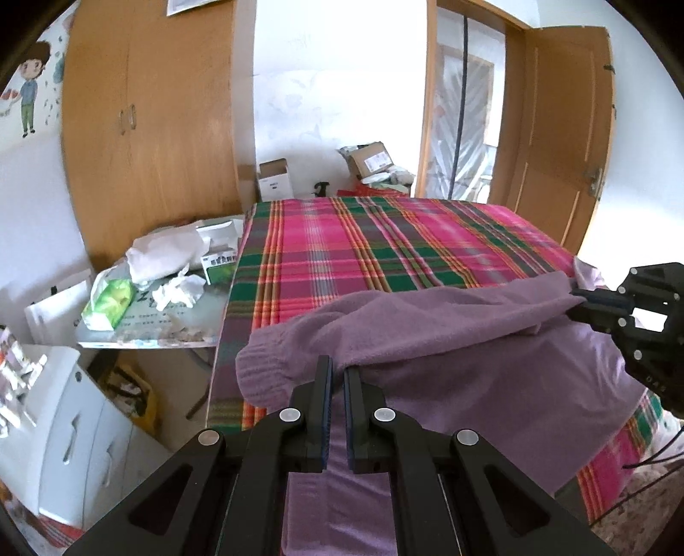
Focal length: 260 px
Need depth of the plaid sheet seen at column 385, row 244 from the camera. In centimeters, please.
43.7

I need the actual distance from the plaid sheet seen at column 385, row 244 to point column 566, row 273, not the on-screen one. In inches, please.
15.7

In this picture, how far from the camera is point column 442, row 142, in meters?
1.612

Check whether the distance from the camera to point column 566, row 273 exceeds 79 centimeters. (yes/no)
No

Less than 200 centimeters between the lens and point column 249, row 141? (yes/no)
Yes

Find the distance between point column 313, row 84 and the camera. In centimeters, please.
106.5

